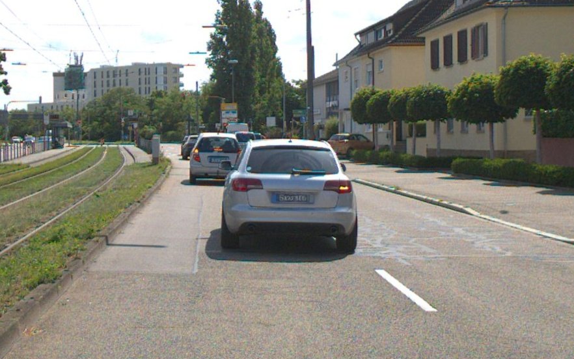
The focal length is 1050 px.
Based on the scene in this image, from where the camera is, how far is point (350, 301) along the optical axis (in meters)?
9.90

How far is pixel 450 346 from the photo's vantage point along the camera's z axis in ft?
26.0

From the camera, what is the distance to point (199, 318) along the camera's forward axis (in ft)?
29.1

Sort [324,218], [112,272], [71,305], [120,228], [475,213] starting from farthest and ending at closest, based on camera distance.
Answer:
[475,213], [120,228], [324,218], [112,272], [71,305]

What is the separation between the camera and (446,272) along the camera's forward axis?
40.0 feet

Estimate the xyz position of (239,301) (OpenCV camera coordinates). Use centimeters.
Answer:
(-45, 108, 978)

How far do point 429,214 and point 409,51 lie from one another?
4589 cm

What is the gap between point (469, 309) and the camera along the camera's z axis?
9.70 metres

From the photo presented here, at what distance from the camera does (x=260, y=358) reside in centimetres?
739

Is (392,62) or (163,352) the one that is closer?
(163,352)

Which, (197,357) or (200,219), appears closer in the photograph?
(197,357)

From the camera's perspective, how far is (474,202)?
23.4 meters

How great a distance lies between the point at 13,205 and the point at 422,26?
37.8 meters

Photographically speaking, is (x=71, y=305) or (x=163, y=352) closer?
(x=163, y=352)

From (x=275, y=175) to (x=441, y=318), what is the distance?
4536 mm

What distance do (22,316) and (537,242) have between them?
9855mm

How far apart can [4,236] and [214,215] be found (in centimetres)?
514

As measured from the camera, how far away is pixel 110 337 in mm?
8000

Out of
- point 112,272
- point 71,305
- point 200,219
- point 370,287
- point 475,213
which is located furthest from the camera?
point 475,213

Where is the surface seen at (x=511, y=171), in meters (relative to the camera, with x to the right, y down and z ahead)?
(6.90, -0.24, 32.72)

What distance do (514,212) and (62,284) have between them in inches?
513

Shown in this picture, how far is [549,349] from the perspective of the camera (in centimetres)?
787

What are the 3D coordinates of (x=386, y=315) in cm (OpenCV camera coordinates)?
(85, 111, 916)
